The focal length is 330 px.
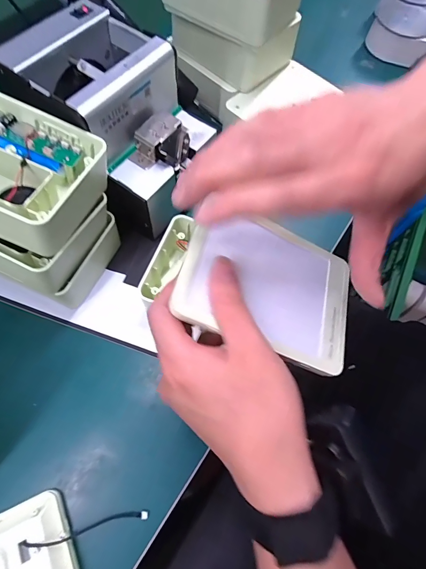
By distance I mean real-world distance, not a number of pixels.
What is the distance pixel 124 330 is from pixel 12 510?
0.584 ft

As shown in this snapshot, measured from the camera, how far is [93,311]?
36.7 cm

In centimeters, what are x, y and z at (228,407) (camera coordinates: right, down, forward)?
(0.9, 6.7, 17.9)

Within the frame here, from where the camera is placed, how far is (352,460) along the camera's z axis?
0.662 ft

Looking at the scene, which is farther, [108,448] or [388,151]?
[108,448]

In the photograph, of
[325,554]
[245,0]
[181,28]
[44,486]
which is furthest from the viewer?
[181,28]

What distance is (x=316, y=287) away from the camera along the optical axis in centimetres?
25.7

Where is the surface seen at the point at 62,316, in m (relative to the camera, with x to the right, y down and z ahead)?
(-0.162, 0.035, 0.360)

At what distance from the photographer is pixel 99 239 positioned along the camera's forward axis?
356mm

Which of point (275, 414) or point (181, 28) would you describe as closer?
point (275, 414)

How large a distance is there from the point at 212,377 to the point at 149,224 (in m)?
0.23

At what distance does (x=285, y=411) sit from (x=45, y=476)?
0.797 ft

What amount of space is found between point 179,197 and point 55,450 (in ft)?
0.89

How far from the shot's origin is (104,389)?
13.92 inches

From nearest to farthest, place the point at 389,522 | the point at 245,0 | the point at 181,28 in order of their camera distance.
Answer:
the point at 389,522
the point at 245,0
the point at 181,28

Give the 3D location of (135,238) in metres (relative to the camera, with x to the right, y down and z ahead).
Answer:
(-0.092, -0.054, 0.395)

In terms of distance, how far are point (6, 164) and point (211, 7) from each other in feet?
0.92

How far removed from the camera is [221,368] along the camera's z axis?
7.42 inches

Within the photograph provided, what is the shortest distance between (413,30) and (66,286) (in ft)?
2.13

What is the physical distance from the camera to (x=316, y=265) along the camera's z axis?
26.5 centimetres

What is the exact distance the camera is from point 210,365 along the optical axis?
190mm

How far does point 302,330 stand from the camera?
0.24 metres

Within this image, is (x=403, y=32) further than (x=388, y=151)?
Yes
